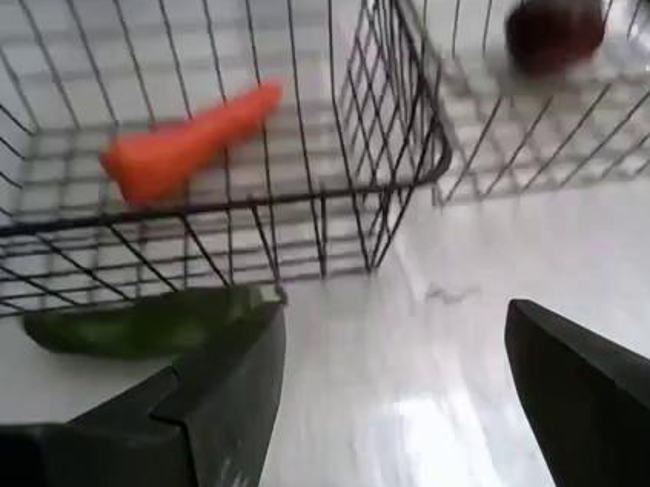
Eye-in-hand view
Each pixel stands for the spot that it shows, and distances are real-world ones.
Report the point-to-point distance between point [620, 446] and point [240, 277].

approx. 10.8 inches

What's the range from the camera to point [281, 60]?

approx. 17.6 inches

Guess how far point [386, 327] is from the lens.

approx. 11.9 inches

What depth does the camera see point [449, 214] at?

approx. 13.8 inches

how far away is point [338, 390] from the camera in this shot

approx. 11.1 inches

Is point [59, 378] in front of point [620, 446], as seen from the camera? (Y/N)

N

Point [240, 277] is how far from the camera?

approx. 12.7 inches

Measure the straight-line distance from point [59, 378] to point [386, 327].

approx. 7.4 inches

